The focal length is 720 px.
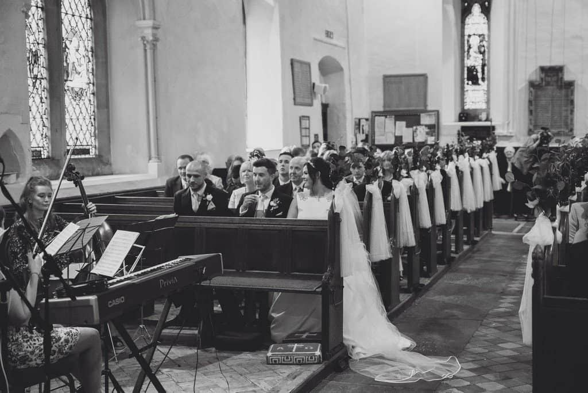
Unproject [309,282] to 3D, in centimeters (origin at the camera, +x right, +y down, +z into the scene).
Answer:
(11, 61, 511)

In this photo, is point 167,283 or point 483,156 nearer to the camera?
point 167,283

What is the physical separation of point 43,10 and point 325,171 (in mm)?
4615

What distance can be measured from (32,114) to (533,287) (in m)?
6.30

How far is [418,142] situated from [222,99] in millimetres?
7043

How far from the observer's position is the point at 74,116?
892 cm

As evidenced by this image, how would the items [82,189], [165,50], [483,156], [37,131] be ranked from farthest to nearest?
[483,156], [165,50], [37,131], [82,189]

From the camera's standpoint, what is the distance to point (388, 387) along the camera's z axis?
4.56 metres

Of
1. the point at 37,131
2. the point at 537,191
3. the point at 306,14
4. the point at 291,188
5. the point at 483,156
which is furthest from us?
the point at 306,14

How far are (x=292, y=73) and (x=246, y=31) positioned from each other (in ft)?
3.75

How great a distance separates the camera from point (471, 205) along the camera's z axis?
9.74m

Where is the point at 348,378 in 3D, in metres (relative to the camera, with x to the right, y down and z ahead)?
(0.36, 1.20, 4.76)

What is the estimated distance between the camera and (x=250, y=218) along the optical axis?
215 inches

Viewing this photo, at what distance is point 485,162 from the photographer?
36.4ft

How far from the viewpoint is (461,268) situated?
348 inches

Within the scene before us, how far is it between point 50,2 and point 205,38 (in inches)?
107

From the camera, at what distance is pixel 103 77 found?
372 inches

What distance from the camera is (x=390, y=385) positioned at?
4582mm

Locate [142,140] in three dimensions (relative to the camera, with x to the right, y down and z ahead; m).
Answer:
(-2.00, -0.74, 9.52)

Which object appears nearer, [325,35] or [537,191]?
[537,191]

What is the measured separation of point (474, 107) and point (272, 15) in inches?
259

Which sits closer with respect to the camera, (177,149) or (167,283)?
(167,283)

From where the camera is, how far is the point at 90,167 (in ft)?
30.1
